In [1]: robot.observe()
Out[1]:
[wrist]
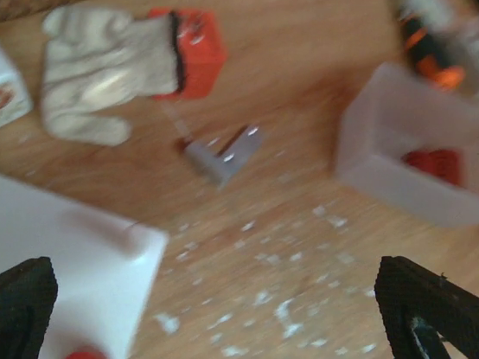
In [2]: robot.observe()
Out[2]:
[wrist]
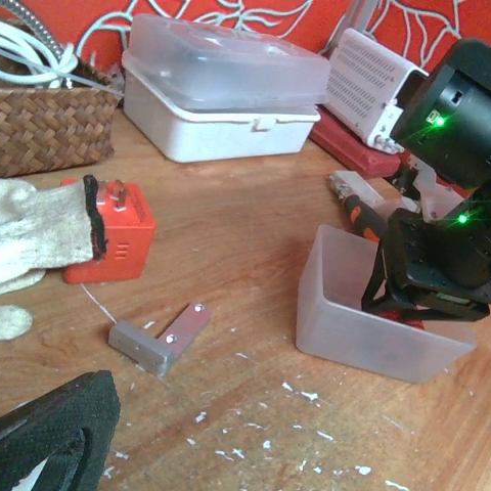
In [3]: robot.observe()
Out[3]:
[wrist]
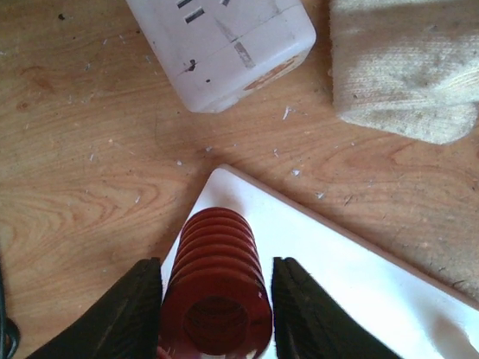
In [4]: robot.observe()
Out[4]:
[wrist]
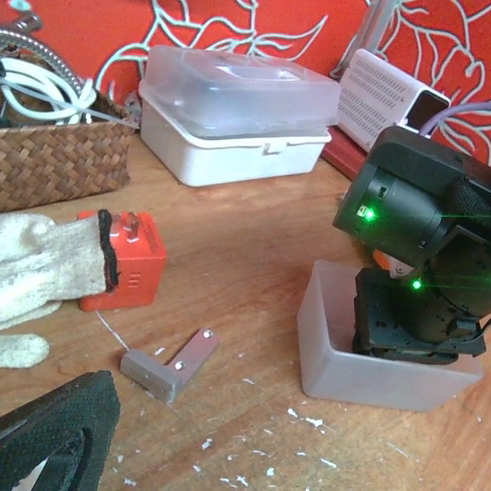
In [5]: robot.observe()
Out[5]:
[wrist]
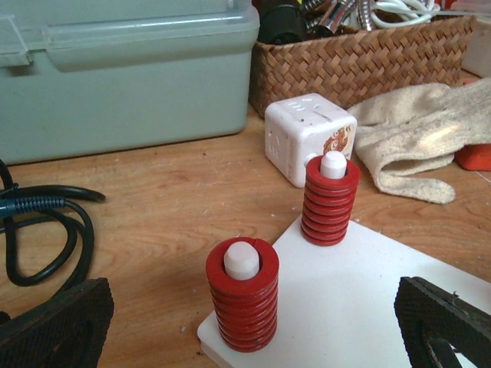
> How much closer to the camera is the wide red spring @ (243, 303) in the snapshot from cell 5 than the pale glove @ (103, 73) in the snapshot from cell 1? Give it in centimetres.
15.3 centimetres
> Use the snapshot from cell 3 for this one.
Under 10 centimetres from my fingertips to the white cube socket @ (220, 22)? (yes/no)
yes
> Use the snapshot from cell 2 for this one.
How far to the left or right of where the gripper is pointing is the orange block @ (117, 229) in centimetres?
left 14.0 centimetres
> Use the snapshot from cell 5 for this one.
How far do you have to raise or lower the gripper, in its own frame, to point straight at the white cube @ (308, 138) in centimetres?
up 0.9 centimetres
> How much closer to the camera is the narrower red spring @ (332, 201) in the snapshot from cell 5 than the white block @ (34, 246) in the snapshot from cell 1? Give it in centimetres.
7.2 centimetres
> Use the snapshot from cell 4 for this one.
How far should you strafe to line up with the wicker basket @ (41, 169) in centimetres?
left 24.6 centimetres
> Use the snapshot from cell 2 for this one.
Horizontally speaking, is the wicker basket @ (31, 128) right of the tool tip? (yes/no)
no
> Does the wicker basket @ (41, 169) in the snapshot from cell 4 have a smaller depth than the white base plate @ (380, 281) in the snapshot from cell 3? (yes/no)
no
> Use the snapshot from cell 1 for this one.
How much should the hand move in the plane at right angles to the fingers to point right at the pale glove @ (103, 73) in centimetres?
left 9.0 centimetres and up 1.4 centimetres
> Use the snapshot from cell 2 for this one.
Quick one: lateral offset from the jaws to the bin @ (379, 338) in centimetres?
right 5.8 centimetres
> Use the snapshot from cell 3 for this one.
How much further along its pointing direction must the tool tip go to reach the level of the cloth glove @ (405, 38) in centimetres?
6.2 centimetres
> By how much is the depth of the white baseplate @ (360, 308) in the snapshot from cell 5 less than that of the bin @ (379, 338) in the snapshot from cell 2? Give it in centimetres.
16.3 centimetres
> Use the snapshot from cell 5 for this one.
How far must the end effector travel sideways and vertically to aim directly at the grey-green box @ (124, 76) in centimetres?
left 11.0 centimetres and up 4.8 centimetres
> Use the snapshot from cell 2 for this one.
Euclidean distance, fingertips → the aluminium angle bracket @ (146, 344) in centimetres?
21.2 centimetres
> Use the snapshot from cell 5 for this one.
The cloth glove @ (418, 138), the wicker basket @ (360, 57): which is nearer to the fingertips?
the cloth glove
